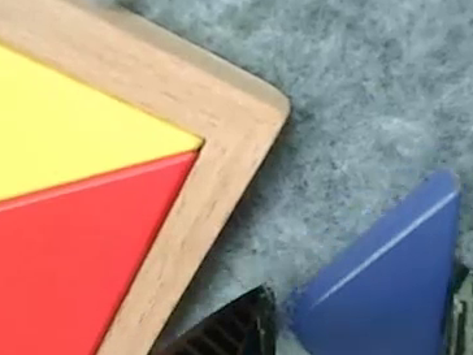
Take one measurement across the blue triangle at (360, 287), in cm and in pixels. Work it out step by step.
True size ≈ 2.7 cm
Endpoints: (310, 280), (445, 299)
Size in the image = √((445 - 310)² + (299 - 280)²) = 136 px
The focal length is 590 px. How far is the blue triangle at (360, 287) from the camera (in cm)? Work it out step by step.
Depth = focal length · true size / size in the image = 590 · 2.7 / 136 = 11.7 cm
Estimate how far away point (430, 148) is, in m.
0.10
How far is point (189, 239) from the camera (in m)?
0.11
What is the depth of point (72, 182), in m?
0.10
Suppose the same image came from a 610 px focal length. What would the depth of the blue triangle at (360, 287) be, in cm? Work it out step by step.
Depth = focal length · true size / size in the image = 610 · 2.7 / 136 = 12.1 cm
